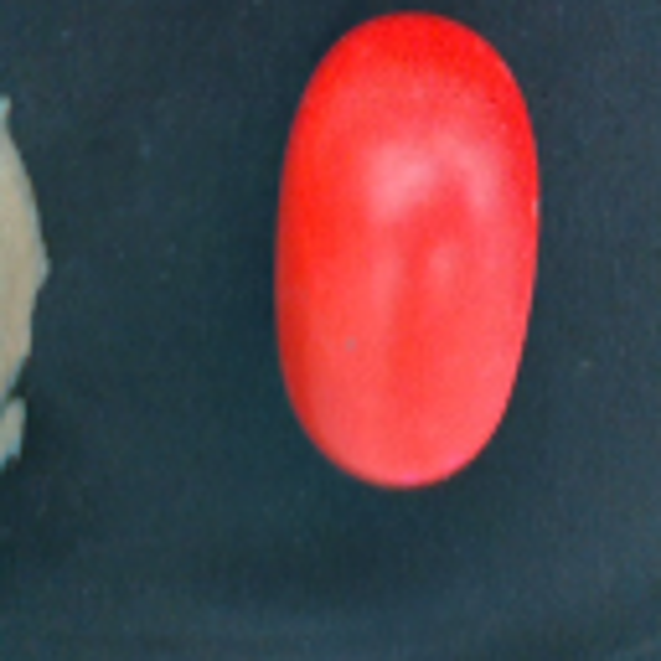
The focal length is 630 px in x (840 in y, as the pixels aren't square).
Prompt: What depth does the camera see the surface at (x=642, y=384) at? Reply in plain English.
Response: In this image, the depth of the surface at (x=642, y=384) is roughly 15.9 centimeters.

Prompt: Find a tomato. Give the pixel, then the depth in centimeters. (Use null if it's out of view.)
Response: (x=405, y=245), 10.3 centimeters

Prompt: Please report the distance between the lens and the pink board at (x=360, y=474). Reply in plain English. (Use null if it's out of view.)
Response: null

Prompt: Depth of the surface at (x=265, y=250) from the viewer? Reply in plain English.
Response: The camera depth at the surface at (x=265, y=250) is 13.9 centimeters.

